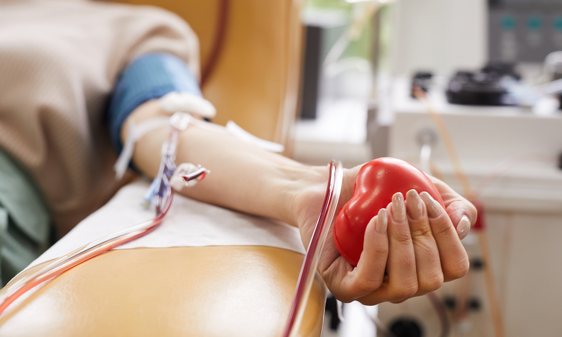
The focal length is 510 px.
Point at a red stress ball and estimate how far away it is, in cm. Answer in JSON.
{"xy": [374, 200], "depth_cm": 36.7}
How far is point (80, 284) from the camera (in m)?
0.347
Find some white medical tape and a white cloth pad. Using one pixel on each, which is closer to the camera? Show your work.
White medical tape: at (133, 139), depth ≈ 58.6 cm
White cloth pad: at (176, 225), depth ≈ 44.5 cm
Depths: 44.5 < 58.6
Closer: white cloth pad
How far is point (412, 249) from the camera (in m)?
0.347
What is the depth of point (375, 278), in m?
0.350
